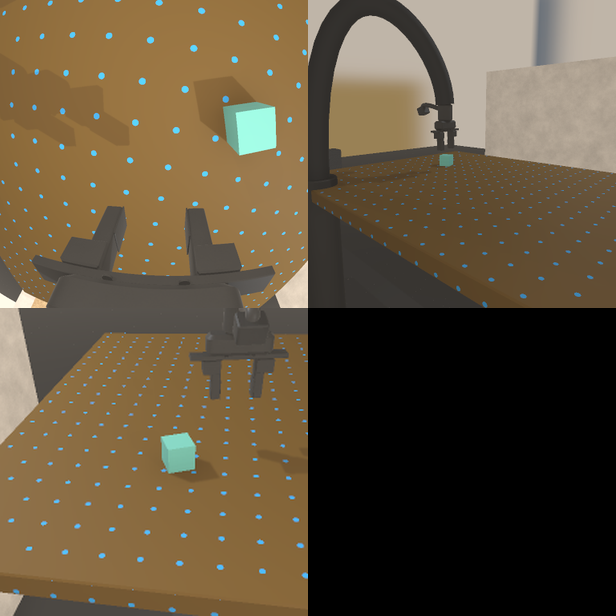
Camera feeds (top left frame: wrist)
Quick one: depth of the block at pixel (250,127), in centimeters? ~13.2 centimeters
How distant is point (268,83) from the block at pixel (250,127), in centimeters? ~6.2 centimeters
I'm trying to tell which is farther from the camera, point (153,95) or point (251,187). point (251,187)
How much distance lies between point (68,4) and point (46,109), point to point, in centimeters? ~11.4 centimeters
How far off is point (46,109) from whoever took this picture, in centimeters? ~17.6 centimeters
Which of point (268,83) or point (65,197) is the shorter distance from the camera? point (268,83)
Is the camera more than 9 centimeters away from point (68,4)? yes
